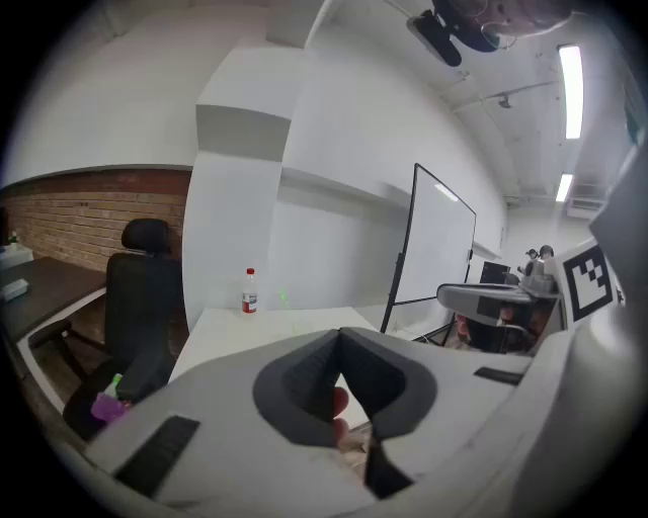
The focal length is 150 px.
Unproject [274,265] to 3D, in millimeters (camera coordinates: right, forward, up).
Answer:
(-312, 869, -52)

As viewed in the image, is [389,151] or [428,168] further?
[428,168]

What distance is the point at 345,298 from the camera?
1094mm

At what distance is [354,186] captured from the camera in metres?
0.806

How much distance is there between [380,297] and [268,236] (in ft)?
3.310

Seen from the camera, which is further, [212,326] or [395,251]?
[395,251]

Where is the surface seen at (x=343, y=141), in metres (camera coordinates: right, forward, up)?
(0.087, 0.730, 0.645)

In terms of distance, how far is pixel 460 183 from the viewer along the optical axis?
1.275 metres

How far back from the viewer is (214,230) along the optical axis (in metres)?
0.568

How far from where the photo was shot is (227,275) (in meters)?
0.619

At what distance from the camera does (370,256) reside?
3.638 ft

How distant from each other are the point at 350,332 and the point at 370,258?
3.469 ft

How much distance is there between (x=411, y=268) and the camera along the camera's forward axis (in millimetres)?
869

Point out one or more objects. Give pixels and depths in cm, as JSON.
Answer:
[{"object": "bottle", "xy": [249, 292], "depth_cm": 58.6}]

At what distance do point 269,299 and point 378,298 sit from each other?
0.850 meters

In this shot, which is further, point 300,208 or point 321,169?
point 300,208

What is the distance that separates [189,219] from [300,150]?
1.975ft

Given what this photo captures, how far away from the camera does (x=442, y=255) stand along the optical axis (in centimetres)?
100.8
